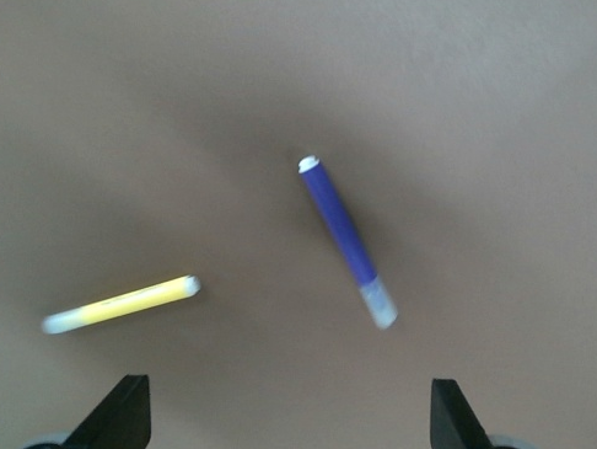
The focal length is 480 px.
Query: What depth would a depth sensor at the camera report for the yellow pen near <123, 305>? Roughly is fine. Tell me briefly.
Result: Roughly 38 centimeters from the viewpoint.
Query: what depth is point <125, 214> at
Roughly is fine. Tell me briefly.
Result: About 36 centimeters from the camera.
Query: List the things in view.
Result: Two markers, gripper fingers, a plain brownish-grey surface
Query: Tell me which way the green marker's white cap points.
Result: There is no green marker in view; the markers are yellow and bluish purple.
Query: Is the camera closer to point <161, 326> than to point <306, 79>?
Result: No
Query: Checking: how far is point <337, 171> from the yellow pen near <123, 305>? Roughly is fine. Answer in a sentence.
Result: The distance is about 20 centimeters.
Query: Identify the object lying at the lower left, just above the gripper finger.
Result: It is a yellow marker pen with whitish ends.
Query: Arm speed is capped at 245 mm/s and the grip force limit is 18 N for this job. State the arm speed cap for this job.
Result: The arm speed is capped at 245 mm/s.
